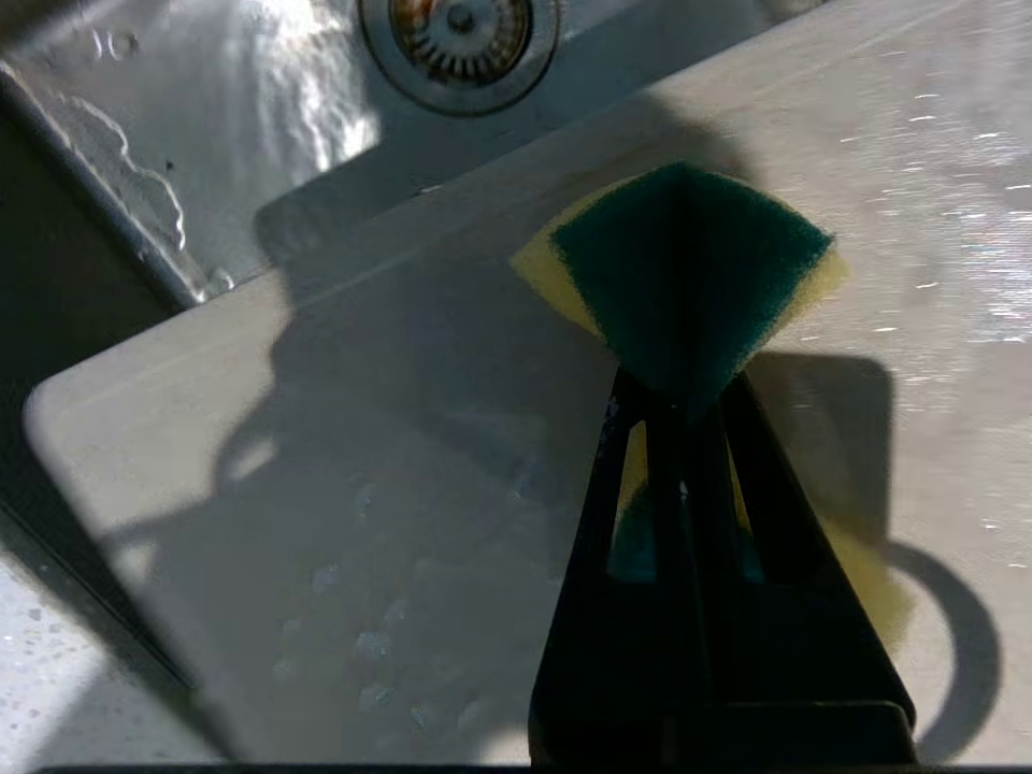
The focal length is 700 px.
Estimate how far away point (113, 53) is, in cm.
40.0
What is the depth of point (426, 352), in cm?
13.5
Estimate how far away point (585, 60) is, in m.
0.452
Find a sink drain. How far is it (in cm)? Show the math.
Position in the image: (461, 49)
Endpoints: (375, 58), (550, 58)
Size in pixels = 550 − 375 = 175 px
True size ≈ 10.9 cm
Distance = focal length × true size / size in pixels = 700 × 10.9 / 175 = 43.6 cm
